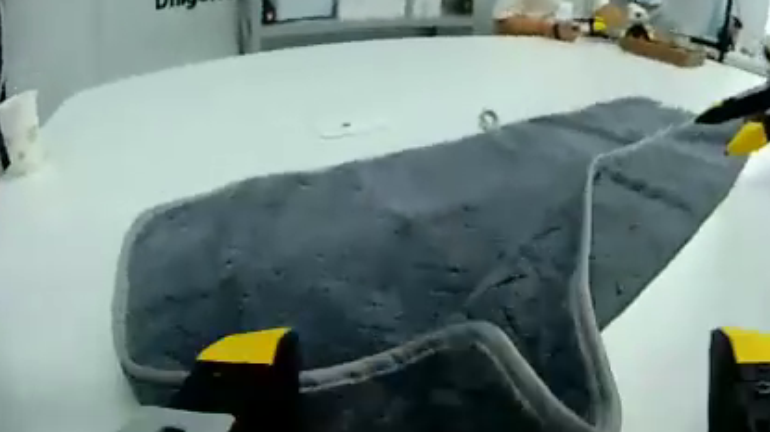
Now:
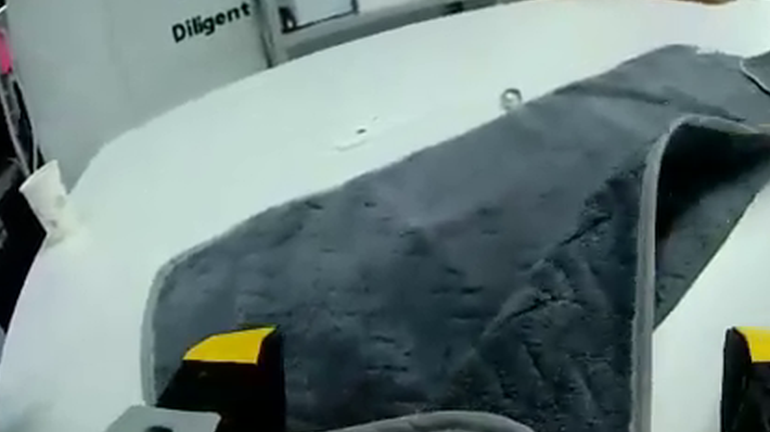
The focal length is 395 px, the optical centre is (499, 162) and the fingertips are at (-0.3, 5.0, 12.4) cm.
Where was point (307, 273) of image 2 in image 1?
[295, 238]
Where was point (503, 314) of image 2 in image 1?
[485, 290]
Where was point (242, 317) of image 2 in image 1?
[227, 270]
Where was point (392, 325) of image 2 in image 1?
[380, 292]
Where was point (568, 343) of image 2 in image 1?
[538, 310]
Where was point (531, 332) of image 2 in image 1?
[506, 299]
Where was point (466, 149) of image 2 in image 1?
[449, 155]
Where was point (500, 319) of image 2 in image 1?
[482, 294]
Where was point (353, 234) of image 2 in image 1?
[341, 211]
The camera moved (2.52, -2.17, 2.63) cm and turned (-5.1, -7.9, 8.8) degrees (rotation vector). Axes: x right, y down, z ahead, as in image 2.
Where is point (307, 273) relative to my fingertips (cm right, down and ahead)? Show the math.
In image 1: (295, 238)
Lens distortion: significant, but it mostly cancels in the depth
Corrected for the turn = (295, 238) rotated by (5.1, 7.9, -8.8) degrees = (372, 223)
Shift in x = 372 - 307 = 65 px
Pixels from centre = 372 - 499 = -127 px
Depth = (focal length × move right - pixels from centre × move ahead) / shift = (395 × 2.52 - (-127) × 2.63) / 65 = (995.4 - (-334.01)) / 65 = 1329.41 / 65 = 20.5 cm
Right of the camera ≈ -11.3 cm
Down from the camera ≈ 6.5 cm
Offset = (right, down, depth) - fingertips = (-11.3, 6.5, 20.5) - (-0.3, 5.0, 12.4) = (-11.0, 1.5, 8.1) cm
Between the fingers? no
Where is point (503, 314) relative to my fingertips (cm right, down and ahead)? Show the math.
In image 1: (485, 290)
Lens distortion: small
Corrected for the turn = (485, 290) rotated by (5.1, 7.9, -8.8) degrees = (556, 250)
Shift in y = 250 - 314 = -64 px
Pixels from centre = 250 - 162 = 88 px
Depth = (focal length × move down - pixels from centre × move ahead) / shift = (395 × (-2.17) - 88 × 2.63) / (-64) = (-857.15 - 231.44) / (-64) = -1088.59 / (-64) = 17.0 cm
Right of the camera ≈ 0.2 cm
Down from the camera ≈ 6.9 cm
Offset = (right, down, depth) - fingertips = (0.2, 6.9, 17.0) - (-0.3, 5.0, 12.4) = (0.5, 1.9, 4.6) cm
Between the fingers? no
